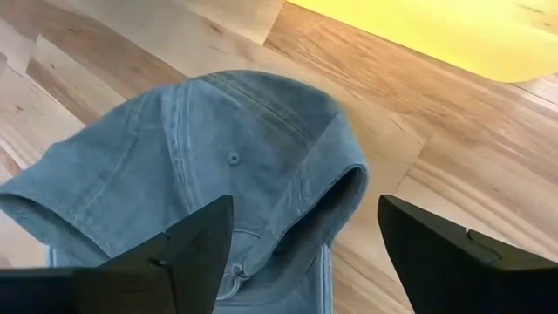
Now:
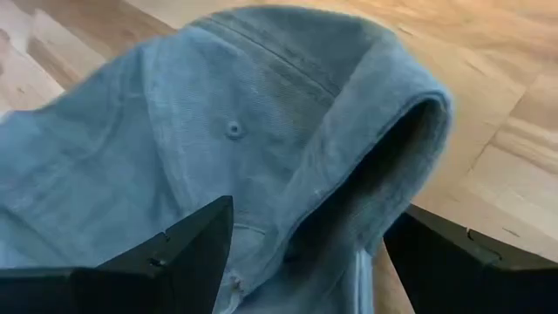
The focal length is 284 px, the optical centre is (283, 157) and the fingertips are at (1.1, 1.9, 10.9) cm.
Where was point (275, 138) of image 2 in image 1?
[265, 166]
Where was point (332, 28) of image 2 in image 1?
[306, 94]
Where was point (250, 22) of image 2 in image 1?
[247, 83]
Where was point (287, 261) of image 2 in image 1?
[274, 255]
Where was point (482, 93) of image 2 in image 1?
[402, 142]
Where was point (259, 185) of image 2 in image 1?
[252, 200]
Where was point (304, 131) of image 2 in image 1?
[286, 162]
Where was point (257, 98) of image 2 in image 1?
[252, 137]
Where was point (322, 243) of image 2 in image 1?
[298, 243]
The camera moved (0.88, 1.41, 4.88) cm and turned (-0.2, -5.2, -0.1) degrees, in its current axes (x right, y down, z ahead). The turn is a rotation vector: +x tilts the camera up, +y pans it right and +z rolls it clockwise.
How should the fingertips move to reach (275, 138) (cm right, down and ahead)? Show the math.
In image 1: (265, 166)
Lens distortion: small
With the camera's turn undone = (265, 166) rotated by (0.2, 5.2, 0.1) degrees = (291, 165)
Parallax in y = 165 - 138 = 27 px
Pixels from centre = 165 - 157 = 8 px
Depth = (focal length × move down - pixels from centre × move ahead) / parallax = (284 × 1.41 - 8 × 4.88) / 27 = (400.44 - 39.04) / 27 = 361.4 / 27 = 13.4 cm
Right of the camera = (x - centre x) × depth / focal length = (275 - 283) × 13.4 / 284 = -0.4 cm
Down from the camera = (y - centre y) × depth / focal length = (138 - 157) × 13.4 / 284 = -0.9 cm
From the fingertips = (right, down, depth) - fingertips = (-0.4, -0.9, 13.4) - (1.1, 1.9, 10.9) = (-1.5, -2.8, 2.5) cm
Between the fingers? no
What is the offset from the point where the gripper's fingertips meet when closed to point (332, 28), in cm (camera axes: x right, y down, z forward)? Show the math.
In image 1: (306, 94)
Lens distortion: small
With the camera's turn undone = (306, 94) rotated by (0.2, 5.2, 0.1) degrees = (332, 92)
Parallax in y = 92 - 28 = 64 px
Pixels from centre = 92 - 157 = -65 px
Depth = (focal length × move down - pixels from centre × move ahead) / parallax = (284 × 1.41 - (-65) × 4.88) / 64 = (400.44 - (-317.2)) / 64 = 717.64 / 64 = 11.2 cm
Right of the camera = (x - centre x) × depth / focal length = (332 - 283) × 11.2 / 284 = 1.9 cm
Down from the camera = (y - centre y) × depth / focal length = (28 - 157) × 11.2 / 284 = -5.1 cm
From the fingertips = (right, down, depth) - fingertips = (1.9, -5.1, 11.2) - (1.1, 1.9, 10.9) = (0.8, -7.0, 0.3) cm
Between the fingers? no
